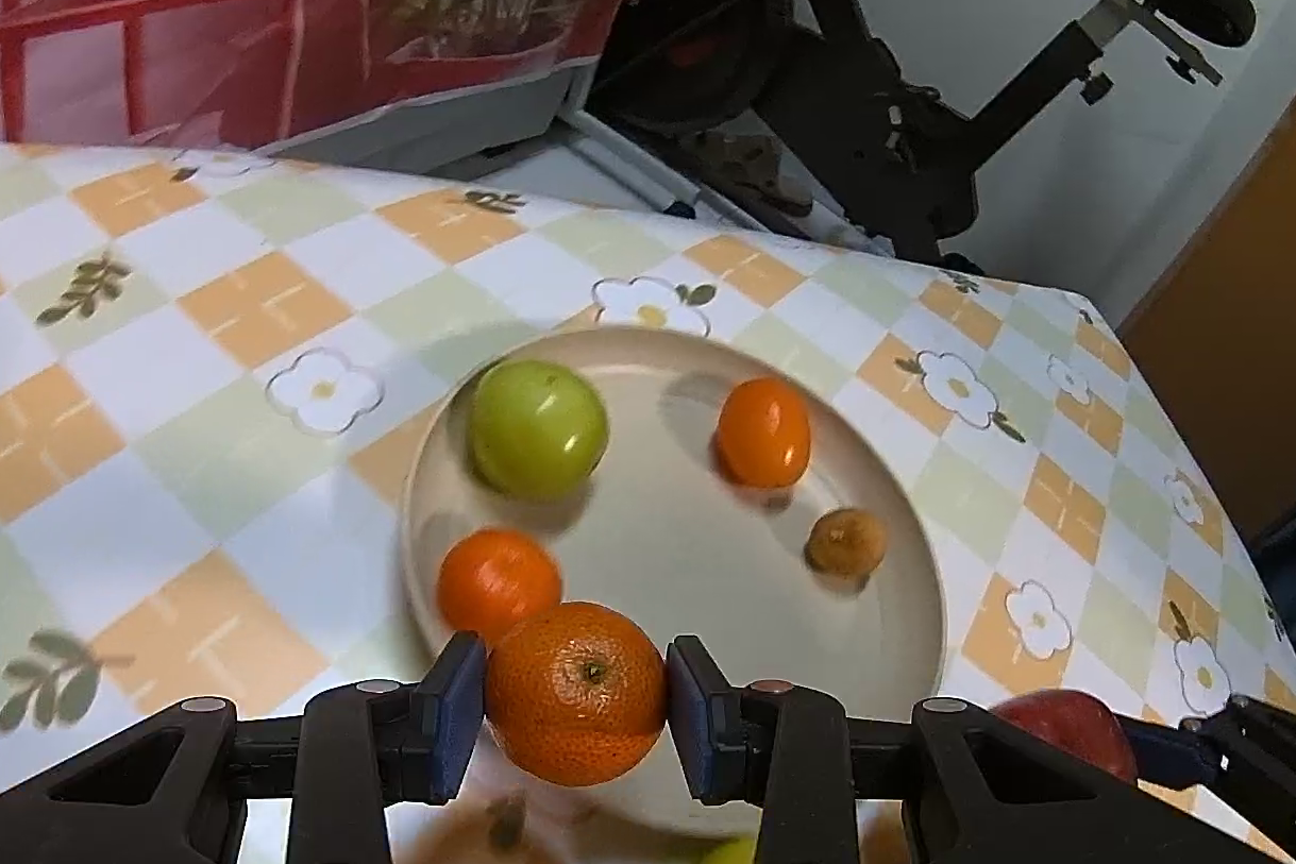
1. The green apple at [536, 420] — how wide is it in reality in mm? Roughly is fine. Just the number.
45
2. Find the depth of the beige plate. Use mm. Roughly is fine. Just the number.
285
3. Tell me which of the exercise bike at [707, 40] and the round orange fruit at [501, 578] is more distant from the lens.
exercise bike
